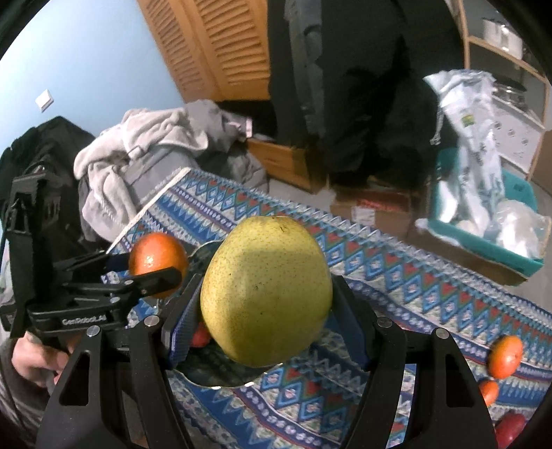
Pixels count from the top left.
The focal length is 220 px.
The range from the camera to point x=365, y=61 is 297 millimetres.
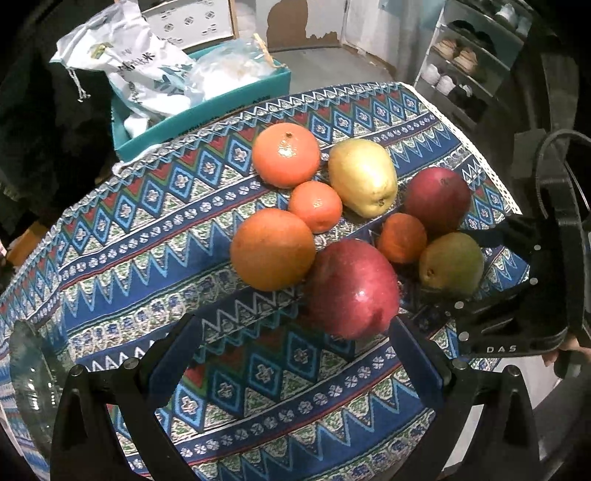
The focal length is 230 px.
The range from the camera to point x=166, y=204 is 209 millimetres.
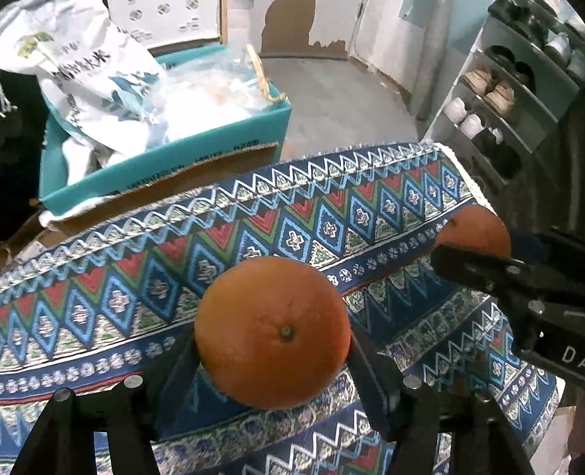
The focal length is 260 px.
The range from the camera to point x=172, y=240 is 178 millimetres.
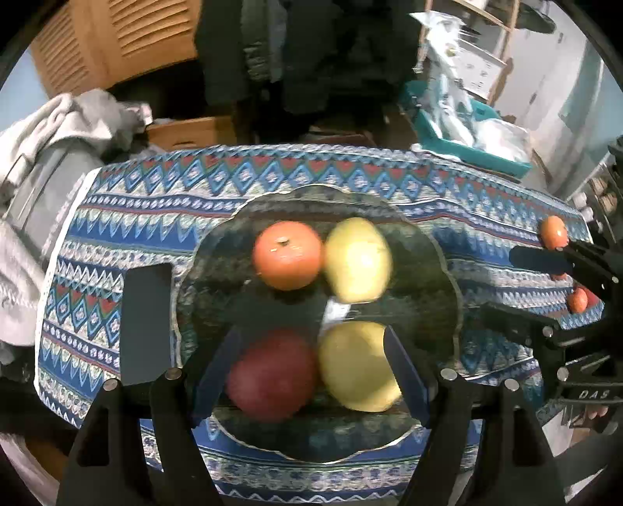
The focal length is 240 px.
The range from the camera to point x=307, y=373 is 162 millimetres.
